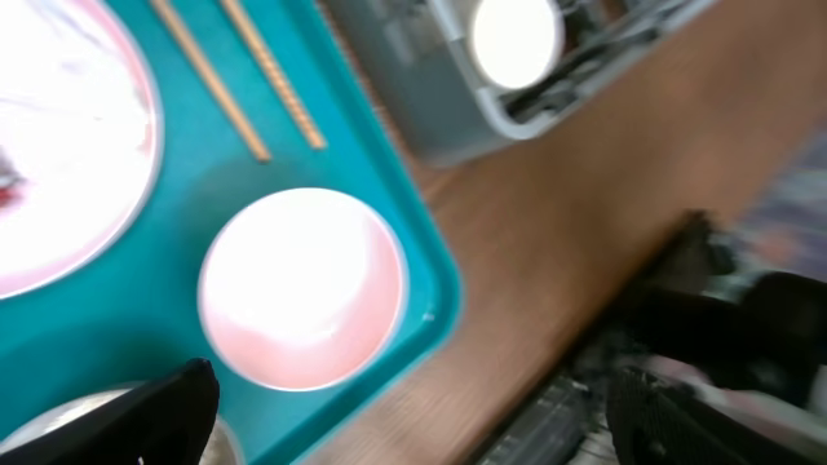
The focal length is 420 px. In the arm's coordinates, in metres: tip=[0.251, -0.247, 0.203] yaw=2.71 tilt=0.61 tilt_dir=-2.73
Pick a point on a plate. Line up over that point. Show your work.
Plate: pixel (79, 96)
Spot straight below the gripper: (282, 279)
Gap right in the image ≈ -0.111 m
Gap up in the image ≈ 0.107 m
Image right, in the arm's axes = (cos(yaw), sin(yaw)) = (cos(2.71), sin(2.71)) = (-0.908, 0.418)
Image up, in the arm's axes = (-sin(yaw), cos(yaw)) = (-0.418, -0.908)
Move = gap right × image right + gap up × image up = -0.111 × (-0.908, 0.418) + 0.107 × (-0.418, -0.908) = (0.056, -0.144) m
Goal = tip + move = (0.251, -0.247) + (0.056, -0.144) = (0.307, -0.391) m
Distance to move = √(0.056² + (-0.144)²) = 0.155 m
Lined up before moving (within 0.02 m)? 0.155 ≥ 0.02, so no
